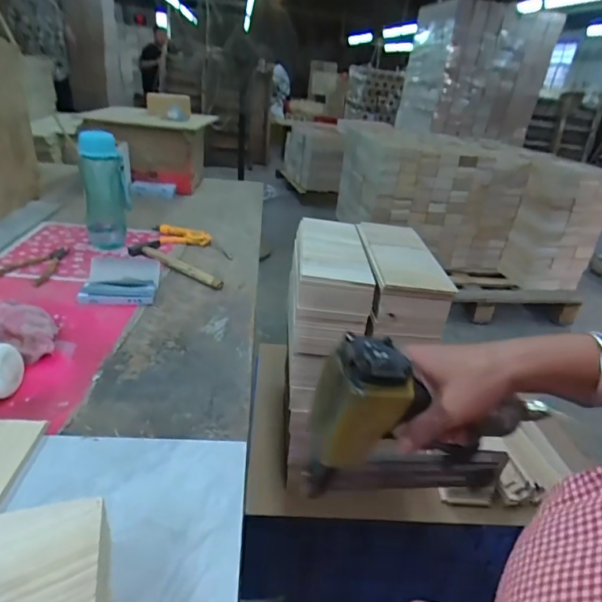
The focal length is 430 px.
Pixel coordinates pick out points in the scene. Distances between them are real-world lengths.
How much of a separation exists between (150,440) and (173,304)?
331 millimetres

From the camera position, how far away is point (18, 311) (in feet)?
2.116

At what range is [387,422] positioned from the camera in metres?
0.339

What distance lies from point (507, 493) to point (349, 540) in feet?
1.072

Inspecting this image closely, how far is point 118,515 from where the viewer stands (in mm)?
396

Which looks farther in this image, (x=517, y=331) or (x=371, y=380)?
(x=517, y=331)

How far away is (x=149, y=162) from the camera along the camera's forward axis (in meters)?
1.267

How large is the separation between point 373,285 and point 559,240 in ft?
6.459

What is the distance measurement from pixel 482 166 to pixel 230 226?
5.368 ft

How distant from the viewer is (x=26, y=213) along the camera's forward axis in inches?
41.42

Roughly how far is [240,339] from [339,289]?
196 millimetres

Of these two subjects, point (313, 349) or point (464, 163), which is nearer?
point (313, 349)

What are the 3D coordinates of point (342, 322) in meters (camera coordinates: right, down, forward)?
(0.059, 0.030, 0.603)

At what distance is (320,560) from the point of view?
35.08 inches

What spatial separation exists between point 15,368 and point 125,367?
0.130 meters

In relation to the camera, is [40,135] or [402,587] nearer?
[402,587]

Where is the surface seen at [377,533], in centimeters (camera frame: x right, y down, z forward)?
(15.6, 47.4, 87.6)

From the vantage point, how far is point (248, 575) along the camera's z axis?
34.52 inches

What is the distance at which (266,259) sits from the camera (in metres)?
2.755

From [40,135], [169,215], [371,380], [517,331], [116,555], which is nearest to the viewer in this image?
[371,380]

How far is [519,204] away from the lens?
7.682ft

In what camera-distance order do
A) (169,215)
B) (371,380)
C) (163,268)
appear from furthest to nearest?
(169,215) > (163,268) > (371,380)

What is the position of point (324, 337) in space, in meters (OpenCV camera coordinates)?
(0.034, 0.052, 0.612)
